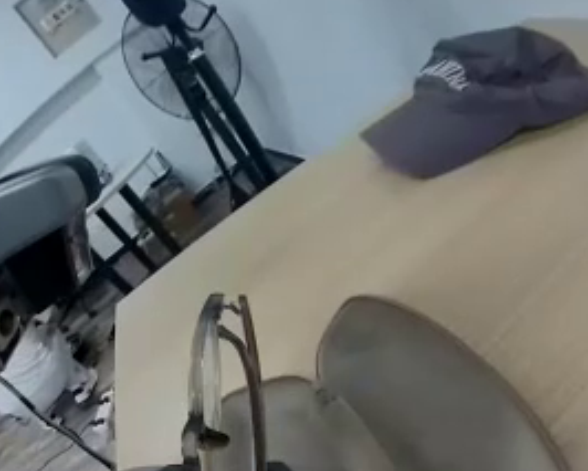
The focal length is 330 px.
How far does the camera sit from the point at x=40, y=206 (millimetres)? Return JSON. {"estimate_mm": 120}
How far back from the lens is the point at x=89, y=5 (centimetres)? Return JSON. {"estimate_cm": 237.1}
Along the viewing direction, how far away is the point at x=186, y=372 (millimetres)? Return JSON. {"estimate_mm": 298}
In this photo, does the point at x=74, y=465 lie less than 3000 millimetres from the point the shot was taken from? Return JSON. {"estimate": true}
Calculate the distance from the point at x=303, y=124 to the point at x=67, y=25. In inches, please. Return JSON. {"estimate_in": 87.7}
